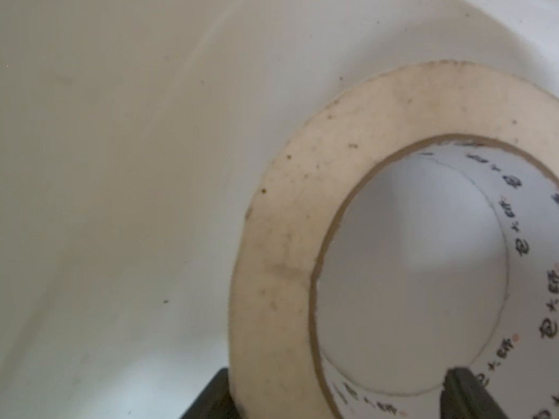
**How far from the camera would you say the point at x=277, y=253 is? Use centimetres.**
Around 8.1 cm.

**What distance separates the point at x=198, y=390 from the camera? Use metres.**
It's 0.117 m away.

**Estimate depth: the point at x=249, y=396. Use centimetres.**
8.1 cm or so.

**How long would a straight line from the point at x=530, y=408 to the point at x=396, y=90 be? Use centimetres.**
I'd say 9.0 cm.

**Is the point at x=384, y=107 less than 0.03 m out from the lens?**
No

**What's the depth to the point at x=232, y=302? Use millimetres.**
Around 81 mm.

